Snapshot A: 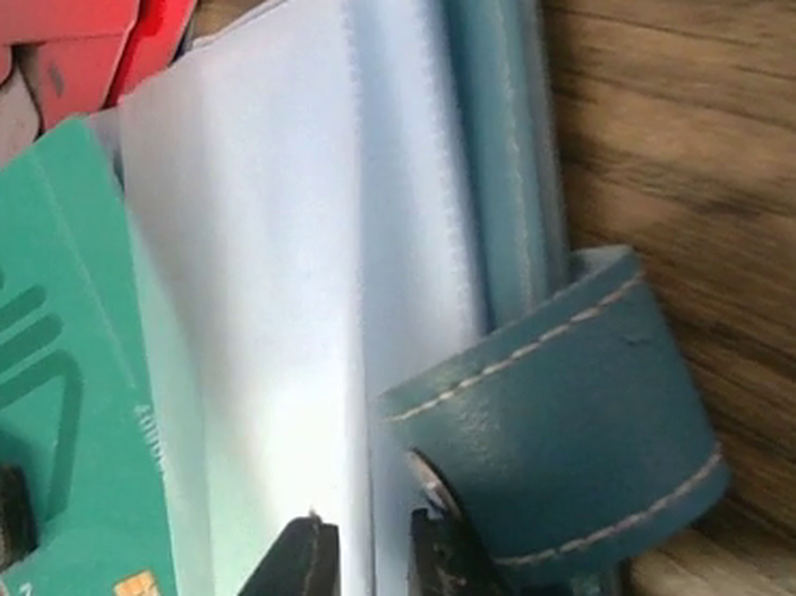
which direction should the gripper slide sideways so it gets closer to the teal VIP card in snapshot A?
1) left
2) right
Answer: 1
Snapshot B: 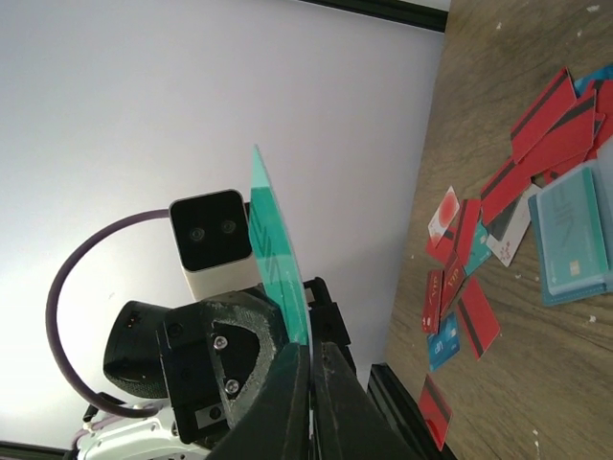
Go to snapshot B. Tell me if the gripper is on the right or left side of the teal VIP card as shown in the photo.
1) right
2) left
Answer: 2
